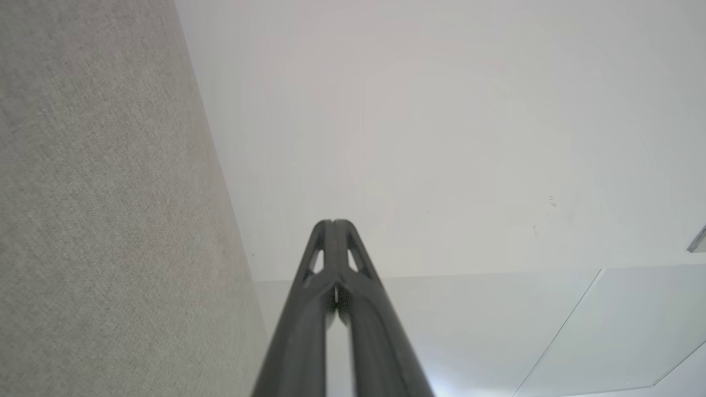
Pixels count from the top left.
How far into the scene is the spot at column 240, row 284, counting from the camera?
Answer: Approx. 48.6 centimeters
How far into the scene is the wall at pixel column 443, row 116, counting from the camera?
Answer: Approx. 53.1 centimeters
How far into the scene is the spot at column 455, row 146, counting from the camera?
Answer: Approx. 56.3 centimeters
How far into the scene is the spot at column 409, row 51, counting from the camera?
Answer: Approx. 47.5 centimeters
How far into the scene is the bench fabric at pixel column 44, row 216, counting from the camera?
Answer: Approx. 14.7 centimeters
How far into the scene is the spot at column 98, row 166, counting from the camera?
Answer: Approx. 18.4 centimeters
